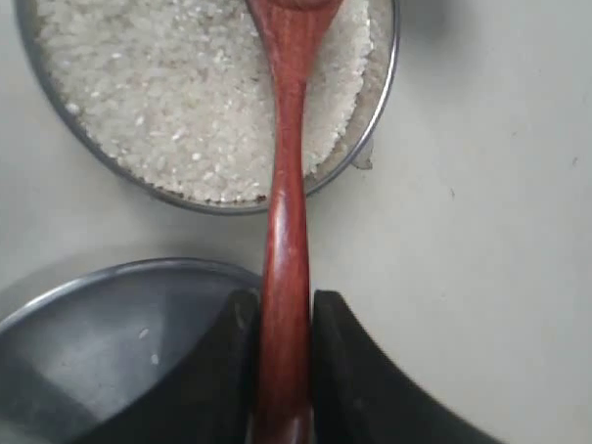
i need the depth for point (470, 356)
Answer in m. about 0.365 m
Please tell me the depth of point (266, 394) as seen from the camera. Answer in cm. about 10.1 cm
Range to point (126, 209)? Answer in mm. about 215 mm
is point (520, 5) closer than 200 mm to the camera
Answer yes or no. no
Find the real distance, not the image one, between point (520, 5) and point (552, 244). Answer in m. about 0.188 m
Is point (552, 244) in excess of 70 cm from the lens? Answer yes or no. no
